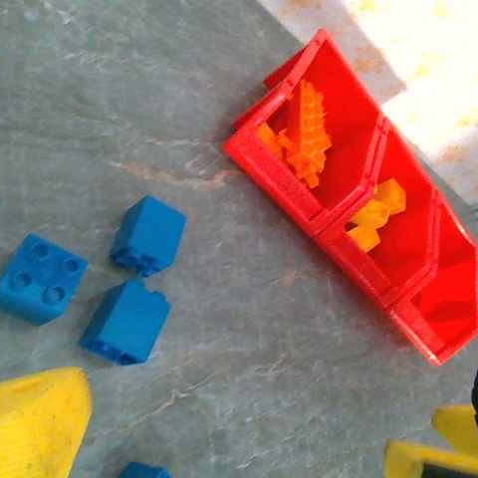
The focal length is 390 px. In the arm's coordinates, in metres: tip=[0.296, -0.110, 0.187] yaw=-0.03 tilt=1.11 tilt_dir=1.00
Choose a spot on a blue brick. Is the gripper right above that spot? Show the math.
Blue brick: pixel (36, 286)
Where the gripper would land: (44, 403)
Offset right in the image: about -0.026 m
Offset up in the image: about 0.050 m
Image right, in the arm's axes = (cos(yaw), sin(yaw)) = (cos(-0.03), sin(-0.03)) = (1.000, -0.030)
Image up, in the arm's axes = (-sin(yaw), cos(yaw)) = (0.030, 1.000)
Move = offset right * image right + offset up * image up = -0.026 * (1.000, -0.030) + 0.050 * (0.030, 1.000) = (-0.024, 0.051) m
Target = tip + move = (0.296, -0.110) + (-0.024, 0.051) = (0.272, -0.059) m
Length of the move = sqrt((-0.024)^2 + 0.051^2) = 0.056 m
Lined up (within 0.02 m)? 0.056 >= 0.02, so no
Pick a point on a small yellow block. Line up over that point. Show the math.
Small yellow block: pixel (365, 234)
Where the gripper would land: (44, 403)
Offset right in the image: about 0.303 m
Offset up in the image: about 0.190 m
Image right, in the arm's axes = (cos(yaw), sin(yaw)) = (cos(-0.03), sin(-0.03)) = (1.000, -0.030)
Image up, in the arm's axes = (-sin(yaw), cos(yaw)) = (0.030, 1.000)
Move = offset right * image right + offset up * image up = 0.303 * (1.000, -0.030) + 0.190 * (0.030, 1.000) = (0.309, 0.181) m
Target = tip + move = (0.296, -0.110) + (0.309, 0.181) = (0.605, 0.071) m
Length of the move = sqrt(0.309^2 + 0.181^2) = 0.358 m
Lined up already (within 0.02 m)? 0.358 >= 0.02, so no
